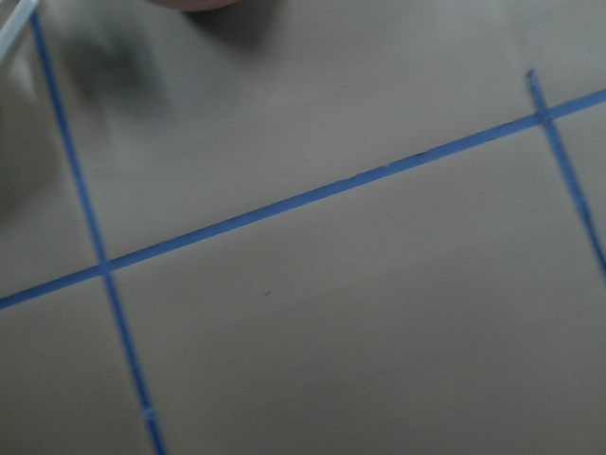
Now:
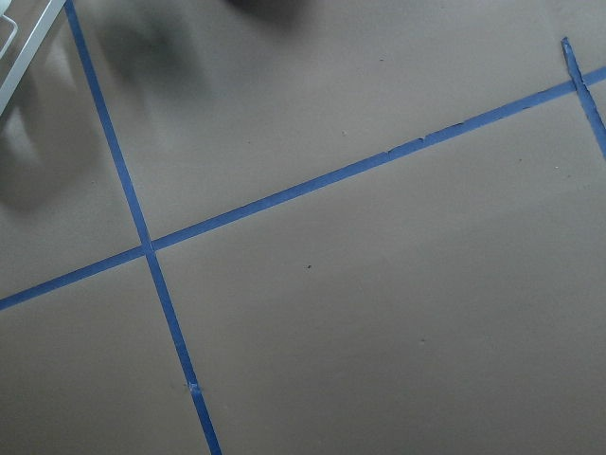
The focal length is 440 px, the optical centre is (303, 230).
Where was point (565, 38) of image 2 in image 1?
[532, 70]
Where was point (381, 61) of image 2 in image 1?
[345, 86]
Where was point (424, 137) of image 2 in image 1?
[386, 166]
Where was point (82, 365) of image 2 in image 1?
[34, 386]
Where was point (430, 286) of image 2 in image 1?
[387, 318]
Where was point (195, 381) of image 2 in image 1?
[147, 406]
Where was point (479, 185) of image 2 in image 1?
[440, 216]
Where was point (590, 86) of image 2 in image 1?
[555, 120]
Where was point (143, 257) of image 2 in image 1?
[99, 277]
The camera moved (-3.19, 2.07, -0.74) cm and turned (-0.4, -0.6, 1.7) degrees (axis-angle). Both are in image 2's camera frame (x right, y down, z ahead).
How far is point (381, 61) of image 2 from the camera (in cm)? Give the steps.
In image 1: (345, 86)
Lens distortion: small
With the camera's turn undone = (345, 86) rotated by (0.4, 0.6, -1.7) degrees = (345, 81)
Shift in x = 345 - 381 = -36 px
Pixels from centre = 345 - 303 = 42 px
Depth = (focal length * move right - pixels from centre * move ahead) / shift = (440 * (-3.19) - 42 * (-0.74)) / (-36) = (-1403.6 - (-31.08)) / (-36) = -1372.52 / (-36) = 38.1 cm
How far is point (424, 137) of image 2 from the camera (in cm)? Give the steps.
In image 1: (386, 166)
Lens distortion: small
With the camera's turn undone = (386, 166) rotated by (0.4, 0.6, -1.7) degrees = (389, 160)
Shift in x = 389 - 424 = -35 px
Pixels from centre = 389 - 303 = 86 px
Depth = (focal length * move right - pixels from centre * move ahead) / shift = (440 * (-3.19) - 86 * (-0.74)) / (-35) = (-1403.6 - (-63.64)) / (-35) = -1339.96 / (-35) = 38.3 cm
